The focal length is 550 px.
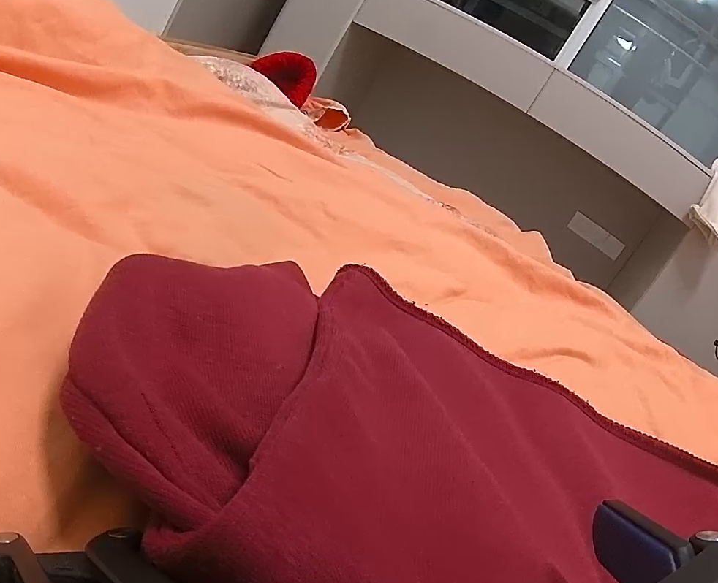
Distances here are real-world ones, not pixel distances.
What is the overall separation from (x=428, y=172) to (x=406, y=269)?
6.987ft

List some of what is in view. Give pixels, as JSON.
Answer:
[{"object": "dark red knit garment", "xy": [447, 452]}, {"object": "sleeve", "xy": [176, 366]}, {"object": "orange bed sheet", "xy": [9, 199]}]

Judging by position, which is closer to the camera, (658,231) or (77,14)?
(77,14)

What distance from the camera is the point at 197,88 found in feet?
1.829

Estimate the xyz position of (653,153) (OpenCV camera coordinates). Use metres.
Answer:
(1.001, -0.521, 1.687)

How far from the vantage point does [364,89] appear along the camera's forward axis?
243.6cm

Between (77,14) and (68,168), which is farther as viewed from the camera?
(77,14)

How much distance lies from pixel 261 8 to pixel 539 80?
1300 mm

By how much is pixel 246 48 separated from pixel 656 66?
6.494 ft

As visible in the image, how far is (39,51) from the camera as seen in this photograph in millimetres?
437

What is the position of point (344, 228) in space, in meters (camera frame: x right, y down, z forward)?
(-0.013, -0.055, 0.478)

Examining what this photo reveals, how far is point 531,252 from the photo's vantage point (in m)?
1.270

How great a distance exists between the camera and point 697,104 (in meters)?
2.315

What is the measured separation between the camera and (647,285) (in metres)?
1.835

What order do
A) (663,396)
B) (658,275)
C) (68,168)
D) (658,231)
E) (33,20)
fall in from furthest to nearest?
1. (658,231)
2. (658,275)
3. (663,396)
4. (33,20)
5. (68,168)

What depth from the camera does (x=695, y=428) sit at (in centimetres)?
50.3

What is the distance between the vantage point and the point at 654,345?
2.132 feet

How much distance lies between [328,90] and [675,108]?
1.714 meters
